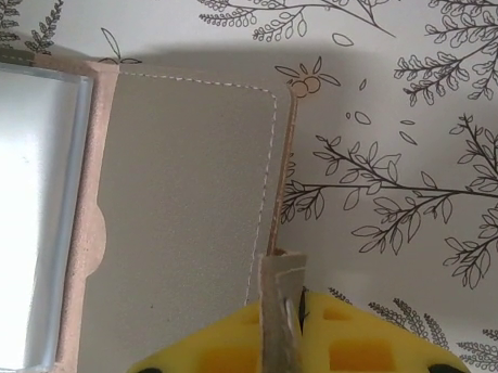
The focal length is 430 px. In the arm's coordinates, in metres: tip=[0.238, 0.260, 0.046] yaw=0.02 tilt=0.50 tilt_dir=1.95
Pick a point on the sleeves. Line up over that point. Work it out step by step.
Sleeves: pixel (3, 221)
Where the gripper would land: (313, 277)
Offset right in the picture ≈ -0.094 m
Offset up in the picture ≈ 0.018 m
Picture right, in the arm's axes = (cos(yaw), sin(yaw)) = (cos(0.02), sin(0.02)) = (1.000, 0.020)
Picture up, in the arm's axes = (-sin(yaw), cos(yaw)) = (-0.020, 1.000)
Move = offset right × picture right + offset up × picture up = -0.094 × (1.000, 0.020) + 0.018 × (-0.020, 1.000) = (-0.094, 0.016) m
Goal = tip + move = (0.238, 0.260) + (-0.094, 0.016) = (0.144, 0.276) m
Distance to move = √((-0.094)² + 0.016²) = 0.095 m
Lined up to begin with (within 0.02 m)? 0.095 ≥ 0.02, so no
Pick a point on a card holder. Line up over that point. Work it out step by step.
Card holder: pixel (177, 221)
Where the gripper would land: (313, 277)
Offset right in the picture ≈ -0.038 m
Offset up in the picture ≈ 0.019 m
Picture right, in the arm's axes = (cos(yaw), sin(yaw)) = (cos(0.02), sin(0.02)) = (1.000, 0.020)
Picture up, in the arm's axes = (-sin(yaw), cos(yaw)) = (-0.020, 1.000)
Move = offset right × picture right + offset up × picture up = -0.038 × (1.000, 0.020) + 0.019 × (-0.020, 1.000) = (-0.038, 0.018) m
Goal = tip + move = (0.238, 0.260) + (-0.038, 0.018) = (0.200, 0.278) m
Distance to move = √((-0.038)² + 0.018²) = 0.042 m
Lined up to begin with (within 0.02 m)? 0.042 ≥ 0.02, so no
